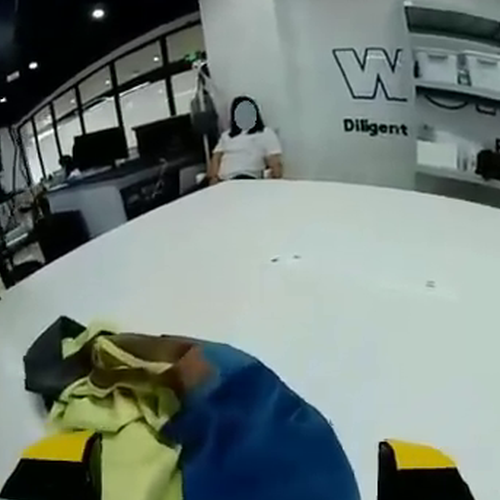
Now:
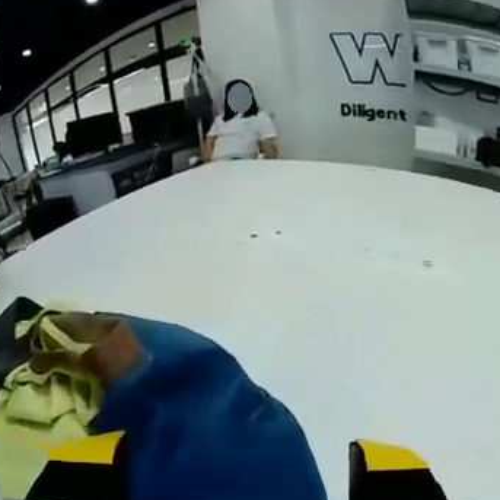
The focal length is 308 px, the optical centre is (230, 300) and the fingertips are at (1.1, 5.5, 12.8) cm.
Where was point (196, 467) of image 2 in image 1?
[247, 463]
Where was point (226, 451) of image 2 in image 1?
[271, 449]
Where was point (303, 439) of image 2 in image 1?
[333, 436]
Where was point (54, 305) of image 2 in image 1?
[100, 325]
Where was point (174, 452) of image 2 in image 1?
[228, 452]
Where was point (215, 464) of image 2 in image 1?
[263, 458]
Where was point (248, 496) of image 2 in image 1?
[293, 482]
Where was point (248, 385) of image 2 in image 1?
[287, 393]
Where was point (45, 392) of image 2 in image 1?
[108, 404]
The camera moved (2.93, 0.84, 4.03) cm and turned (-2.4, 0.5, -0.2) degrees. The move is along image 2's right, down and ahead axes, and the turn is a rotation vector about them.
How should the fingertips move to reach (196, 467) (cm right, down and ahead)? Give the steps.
Match in image 1: (247, 463)
Lens distortion: too large to triangulate
Depth: about 14.9 cm
Right of the camera: about -1.8 cm
Down from the camera: about 9.0 cm
From the fingertips = (right, down, depth) - fingertips = (-1.8, 9.0, 14.9) - (1.1, 5.5, 12.8) = (-2.9, 3.5, 2.1) cm
Would the fingertips close on that exact spot? no
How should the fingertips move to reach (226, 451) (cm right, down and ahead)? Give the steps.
Match in image 1: (271, 449)
Lens distortion: too large to triangulate
Depth: about 15.6 cm
Right of the camera: about -0.2 cm
Down from the camera: about 8.3 cm
From the fingertips = (right, down, depth) - fingertips = (-0.2, 8.3, 15.6) - (1.1, 5.5, 12.8) = (-1.3, 2.8, 2.8) cm
Would the fingertips close on that exact spot? no
